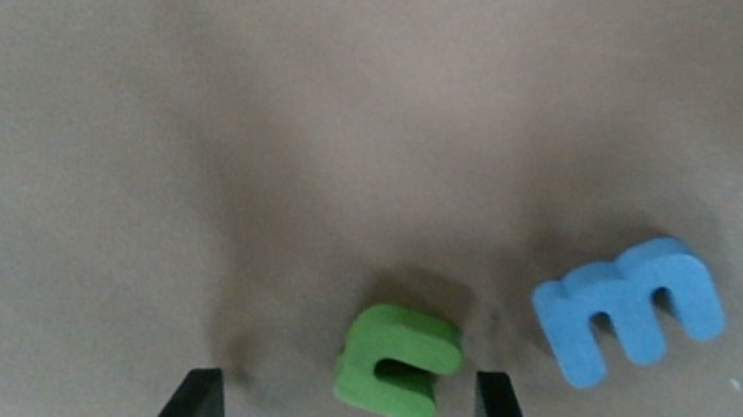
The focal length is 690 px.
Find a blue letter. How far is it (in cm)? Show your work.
Pixel: (631, 310)
Edges: (547, 341), (711, 278)
Size in the image = √((711 - 547)² + (341 - 278)²) = 176 px
Real size ≈ 3.5 cm
Distance from the camera = focal length · real size / size in the image = 690 · 3.5 / 176 = 13.7 cm
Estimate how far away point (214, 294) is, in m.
0.149
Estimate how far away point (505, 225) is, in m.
0.144
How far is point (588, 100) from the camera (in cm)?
13.5
